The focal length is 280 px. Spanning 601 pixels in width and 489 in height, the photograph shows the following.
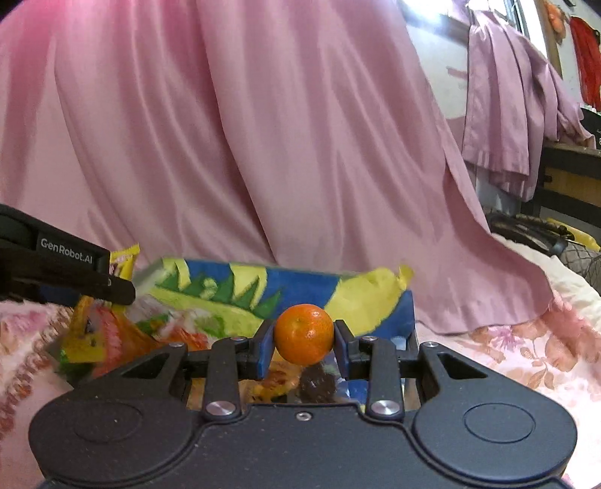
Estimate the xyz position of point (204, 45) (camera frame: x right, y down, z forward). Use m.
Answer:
(-0.159, -0.344, 0.334)

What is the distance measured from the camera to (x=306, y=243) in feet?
1.337

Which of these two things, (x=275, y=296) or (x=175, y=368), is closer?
(x=175, y=368)

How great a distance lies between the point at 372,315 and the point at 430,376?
24.7 cm

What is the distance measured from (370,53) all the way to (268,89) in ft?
0.580

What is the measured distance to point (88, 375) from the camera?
16.3 centimetres

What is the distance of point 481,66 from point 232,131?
0.630 metres

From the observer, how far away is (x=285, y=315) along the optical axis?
0.132m

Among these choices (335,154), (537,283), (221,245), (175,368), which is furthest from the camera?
(221,245)

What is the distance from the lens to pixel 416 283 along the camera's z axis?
0.355 meters

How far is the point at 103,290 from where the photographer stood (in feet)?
0.407

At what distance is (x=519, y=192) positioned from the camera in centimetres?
56.2

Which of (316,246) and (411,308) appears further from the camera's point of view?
(316,246)

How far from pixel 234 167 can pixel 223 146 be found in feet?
0.130

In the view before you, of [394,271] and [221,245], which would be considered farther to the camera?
[221,245]

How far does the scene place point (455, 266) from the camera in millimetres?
355

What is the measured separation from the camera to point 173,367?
0.072m

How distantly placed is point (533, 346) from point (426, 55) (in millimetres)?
612

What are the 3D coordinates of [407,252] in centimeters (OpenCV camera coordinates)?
(15.2, -1.0, 38.7)

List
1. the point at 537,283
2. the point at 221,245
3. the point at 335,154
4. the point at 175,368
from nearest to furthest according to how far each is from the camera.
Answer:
the point at 175,368 → the point at 537,283 → the point at 335,154 → the point at 221,245

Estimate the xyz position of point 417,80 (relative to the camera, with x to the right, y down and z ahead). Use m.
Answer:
(0.174, -0.271, 0.337)

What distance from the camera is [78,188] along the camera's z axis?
390mm

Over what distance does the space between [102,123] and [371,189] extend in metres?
0.432
